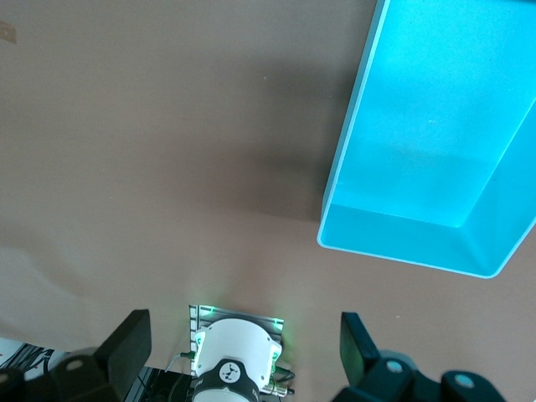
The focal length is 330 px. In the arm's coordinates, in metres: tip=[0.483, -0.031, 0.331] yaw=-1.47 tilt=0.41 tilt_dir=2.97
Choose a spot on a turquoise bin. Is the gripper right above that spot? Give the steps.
Turquoise bin: pixel (430, 188)
Going straight down, the gripper lands at: (287, 128)
Offset right in the picture ≈ 0.213 m
Offset up in the picture ≈ -0.083 m
Picture right, in the arm's axes = (cos(yaw), sin(yaw)) = (cos(-1.47), sin(-1.47)) = (0.101, -0.995)
Picture up, in the arm's axes = (-sin(yaw), cos(yaw)) = (0.995, 0.101)
Move = offset right · picture right + offset up · picture up = 0.213 · (0.101, -0.995) + (-0.083) · (0.995, 0.101) = (-0.061, -0.220) m
Target = tip + move = (0.483, -0.031) + (-0.061, -0.220) = (0.422, -0.251) m
Length of the move = √((-0.061)² + (-0.220)²) = 0.228 m
Lined up (within 0.02 m)? 0.228 ≥ 0.02, so no
